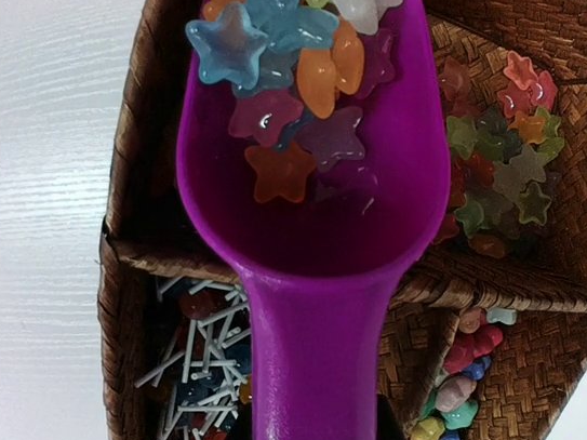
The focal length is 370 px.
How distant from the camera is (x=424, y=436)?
0.576 feet

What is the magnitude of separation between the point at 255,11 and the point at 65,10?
119mm

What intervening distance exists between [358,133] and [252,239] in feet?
0.14

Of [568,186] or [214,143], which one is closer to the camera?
[214,143]

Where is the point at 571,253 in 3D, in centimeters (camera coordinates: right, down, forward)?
(13.9, 1.6, 14.9)

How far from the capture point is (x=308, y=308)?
6.1 cm

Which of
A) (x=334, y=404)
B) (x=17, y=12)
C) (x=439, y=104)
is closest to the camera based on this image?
(x=334, y=404)

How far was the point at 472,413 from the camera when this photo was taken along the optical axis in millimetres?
180

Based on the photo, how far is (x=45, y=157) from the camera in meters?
0.15

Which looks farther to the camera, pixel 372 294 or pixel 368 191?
pixel 368 191

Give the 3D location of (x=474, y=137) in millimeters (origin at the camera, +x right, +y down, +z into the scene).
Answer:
(83, -38, 154)

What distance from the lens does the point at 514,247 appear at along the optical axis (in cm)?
16.4

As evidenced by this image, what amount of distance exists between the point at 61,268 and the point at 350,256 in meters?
0.15

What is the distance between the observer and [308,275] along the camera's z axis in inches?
2.49

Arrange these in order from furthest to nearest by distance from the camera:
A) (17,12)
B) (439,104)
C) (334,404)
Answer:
(17,12) > (439,104) > (334,404)

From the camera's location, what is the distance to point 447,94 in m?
0.15

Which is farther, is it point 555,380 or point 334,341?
point 555,380

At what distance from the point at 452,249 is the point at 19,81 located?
217mm

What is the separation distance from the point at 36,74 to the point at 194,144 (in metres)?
0.13

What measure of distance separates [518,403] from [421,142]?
16.6 centimetres

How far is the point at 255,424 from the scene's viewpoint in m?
0.06

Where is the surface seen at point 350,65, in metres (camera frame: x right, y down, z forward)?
(0.014, -0.039, 0.088)

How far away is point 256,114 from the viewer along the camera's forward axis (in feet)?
0.29
